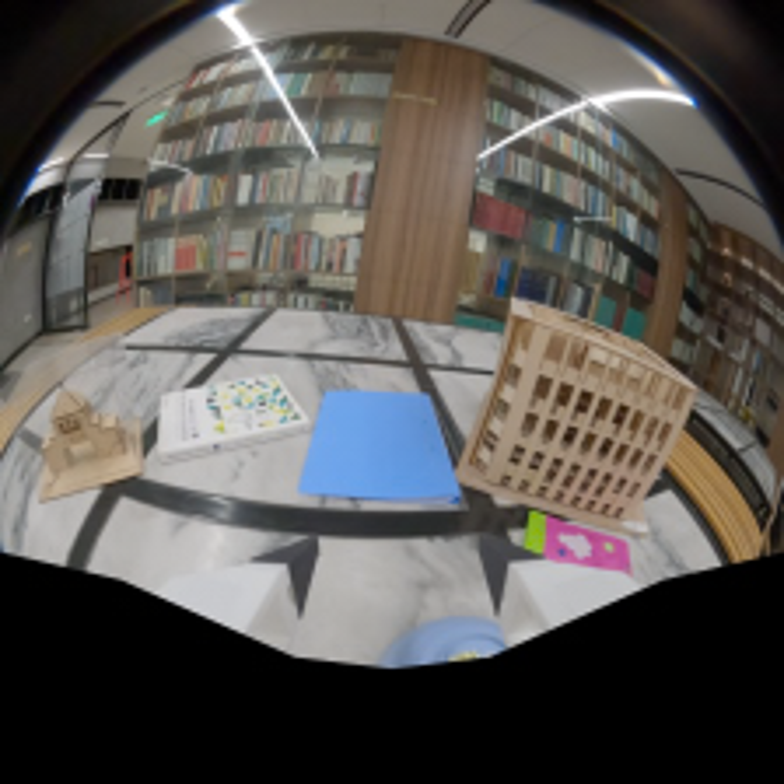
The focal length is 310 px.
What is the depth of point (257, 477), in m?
0.415
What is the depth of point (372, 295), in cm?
204.0
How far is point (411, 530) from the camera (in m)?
0.376
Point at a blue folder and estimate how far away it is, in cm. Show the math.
Position in the image: (362, 446)
Edge pixels: (309, 448), (446, 448)
Size in the image = 446 − 309 = 137 px
Physical size ≈ 24.1 cm
Depth = focal length × physical size / size in the image = 310 × 24.1 / 137 = 54.5 cm
